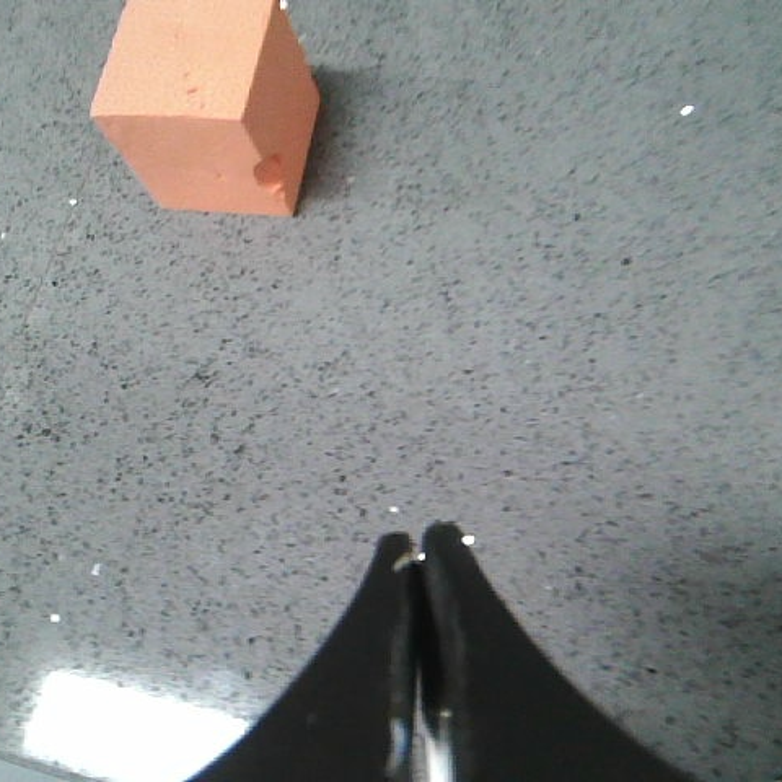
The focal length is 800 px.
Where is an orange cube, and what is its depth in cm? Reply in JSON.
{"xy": [206, 101], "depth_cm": 28.3}
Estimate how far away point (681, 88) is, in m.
0.329
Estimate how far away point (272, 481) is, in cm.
29.5
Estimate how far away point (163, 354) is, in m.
0.321
